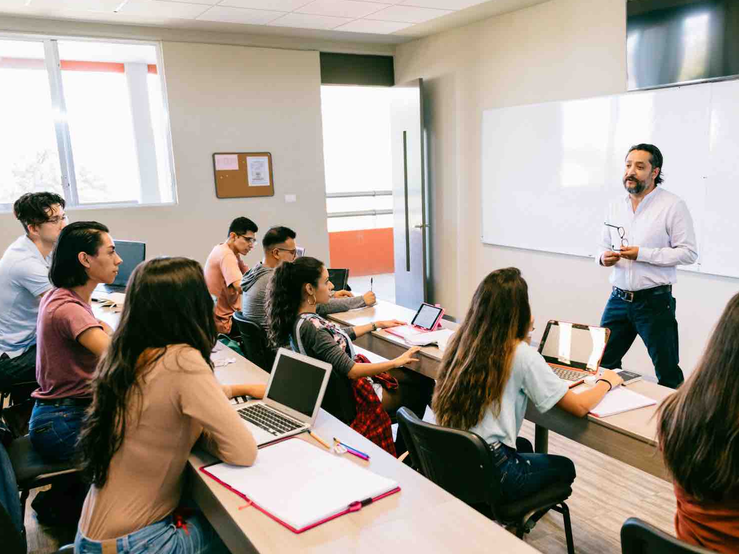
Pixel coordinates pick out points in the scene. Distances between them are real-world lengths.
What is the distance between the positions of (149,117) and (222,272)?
281 centimetres

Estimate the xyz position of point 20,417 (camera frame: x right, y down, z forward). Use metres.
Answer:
(-1.54, 0.62, 2.83)

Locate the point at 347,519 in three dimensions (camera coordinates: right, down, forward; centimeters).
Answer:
(-5, 54, 138)

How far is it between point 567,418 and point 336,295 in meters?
2.09

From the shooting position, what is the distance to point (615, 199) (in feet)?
14.2

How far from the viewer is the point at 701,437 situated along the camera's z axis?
1.28m

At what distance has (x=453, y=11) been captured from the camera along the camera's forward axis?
4.98 metres

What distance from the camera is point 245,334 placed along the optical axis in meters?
3.02

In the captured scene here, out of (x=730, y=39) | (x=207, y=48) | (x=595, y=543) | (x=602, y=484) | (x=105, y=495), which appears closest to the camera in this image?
(x=105, y=495)

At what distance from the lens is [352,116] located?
8.91 meters

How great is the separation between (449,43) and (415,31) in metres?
0.36

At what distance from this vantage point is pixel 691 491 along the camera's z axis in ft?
4.34

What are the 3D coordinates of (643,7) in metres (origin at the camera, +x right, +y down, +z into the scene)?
(1.80, -1.77, 3.94)

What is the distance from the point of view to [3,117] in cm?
544

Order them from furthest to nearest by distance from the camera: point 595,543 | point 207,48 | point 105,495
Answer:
point 207,48 > point 595,543 > point 105,495

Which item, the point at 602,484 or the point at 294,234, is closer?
the point at 602,484

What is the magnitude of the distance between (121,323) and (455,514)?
93 cm

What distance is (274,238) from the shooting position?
11.9 feet

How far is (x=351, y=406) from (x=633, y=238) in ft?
5.88

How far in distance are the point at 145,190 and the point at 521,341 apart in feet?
16.6

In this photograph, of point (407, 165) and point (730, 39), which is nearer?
point (730, 39)

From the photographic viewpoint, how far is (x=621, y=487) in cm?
284

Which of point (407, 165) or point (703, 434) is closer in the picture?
point (703, 434)
